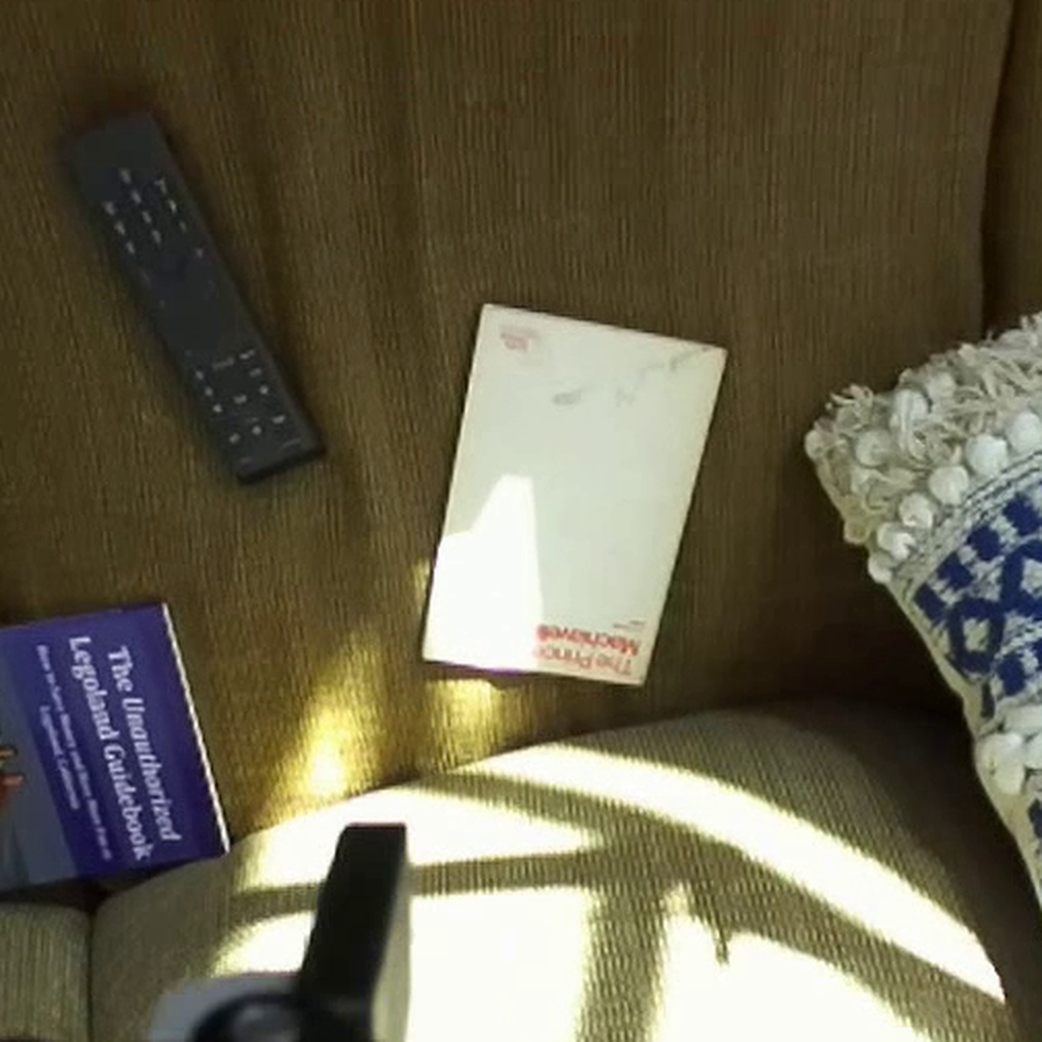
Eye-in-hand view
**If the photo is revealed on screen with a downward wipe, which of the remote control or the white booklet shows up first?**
the remote control

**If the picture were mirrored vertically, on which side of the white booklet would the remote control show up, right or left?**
left

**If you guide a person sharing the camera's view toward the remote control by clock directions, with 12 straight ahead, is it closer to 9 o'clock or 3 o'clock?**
9 o'clock

